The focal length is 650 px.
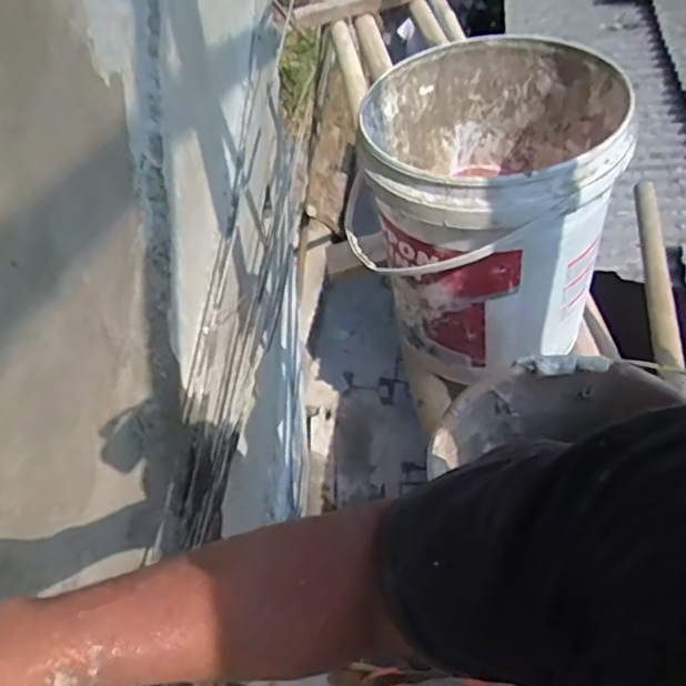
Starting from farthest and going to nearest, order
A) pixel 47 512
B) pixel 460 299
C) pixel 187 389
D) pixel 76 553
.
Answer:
pixel 187 389
pixel 460 299
pixel 76 553
pixel 47 512

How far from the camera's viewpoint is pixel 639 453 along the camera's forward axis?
25.6cm

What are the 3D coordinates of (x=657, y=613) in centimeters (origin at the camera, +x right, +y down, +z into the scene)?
(10.9, 9.3, 22.3)

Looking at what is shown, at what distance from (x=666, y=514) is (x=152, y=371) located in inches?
30.50

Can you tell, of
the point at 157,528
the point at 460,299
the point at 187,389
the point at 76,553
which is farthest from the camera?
the point at 187,389

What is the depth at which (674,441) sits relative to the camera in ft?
0.834

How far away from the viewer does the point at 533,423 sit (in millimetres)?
784

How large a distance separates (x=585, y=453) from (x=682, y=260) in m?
2.019

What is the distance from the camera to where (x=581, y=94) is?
32.08 inches

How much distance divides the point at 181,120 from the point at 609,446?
2.979ft

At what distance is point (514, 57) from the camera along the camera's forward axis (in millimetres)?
849

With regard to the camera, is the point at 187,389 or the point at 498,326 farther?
the point at 187,389

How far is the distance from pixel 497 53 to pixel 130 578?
2.548ft

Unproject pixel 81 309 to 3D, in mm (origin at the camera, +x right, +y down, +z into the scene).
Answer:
(-285, -37, 704)

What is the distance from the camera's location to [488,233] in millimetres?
692

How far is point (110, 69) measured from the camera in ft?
2.460

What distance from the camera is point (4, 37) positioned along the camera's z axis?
0.542 meters

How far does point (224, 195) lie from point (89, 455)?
2.502ft

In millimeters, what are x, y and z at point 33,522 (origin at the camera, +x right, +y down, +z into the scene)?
(-295, 171, 617)

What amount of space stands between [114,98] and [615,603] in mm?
757

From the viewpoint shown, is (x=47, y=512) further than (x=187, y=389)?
No

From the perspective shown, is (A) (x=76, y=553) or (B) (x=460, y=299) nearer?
(A) (x=76, y=553)

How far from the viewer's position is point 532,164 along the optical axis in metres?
0.956
